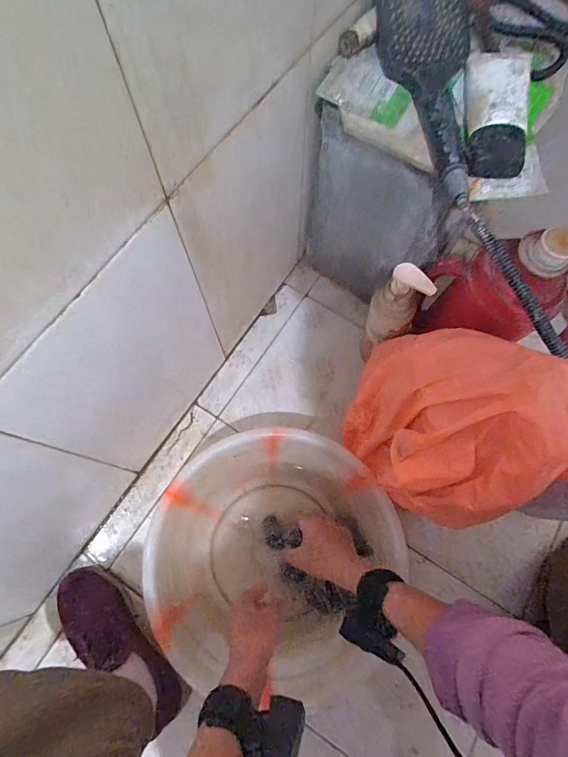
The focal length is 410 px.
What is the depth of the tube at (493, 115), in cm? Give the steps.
Edge pixels: (497, 52), (497, 179)
True size ≈ 14.0 cm
Apparent size = 179 - 52 = 127 px
Depth = focal length × true size / apparent size = 410 × 14.0 / 127 = 45.2 cm
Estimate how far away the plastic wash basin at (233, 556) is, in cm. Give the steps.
Edge pixels: (281, 427), (283, 695)
True size ≈ 39.6 cm
Apparent size = √((283 - 281)² + (695 - 427)²) = 268 px
Depth = focal length × true size / apparent size = 410 × 39.6 / 268 = 60.6 cm
